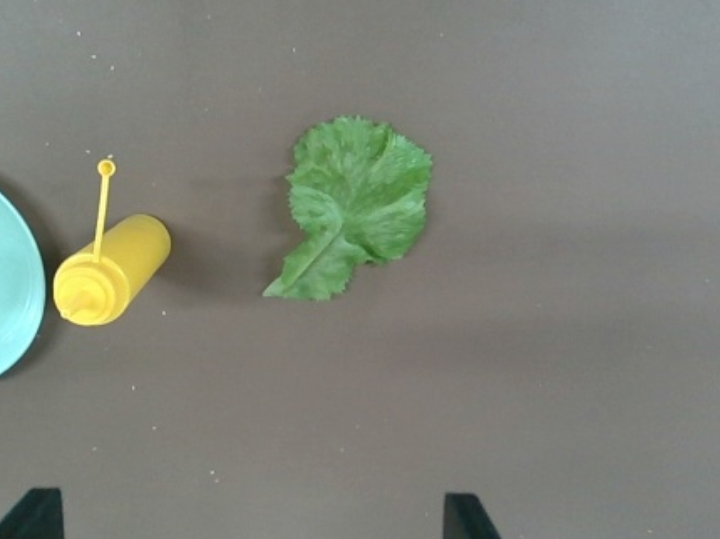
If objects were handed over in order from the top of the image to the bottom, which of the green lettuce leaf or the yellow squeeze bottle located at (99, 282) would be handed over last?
The yellow squeeze bottle.
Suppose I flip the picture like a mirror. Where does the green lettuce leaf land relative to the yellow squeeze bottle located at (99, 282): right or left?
Left.
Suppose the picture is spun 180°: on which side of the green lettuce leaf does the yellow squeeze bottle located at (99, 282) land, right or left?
Right.
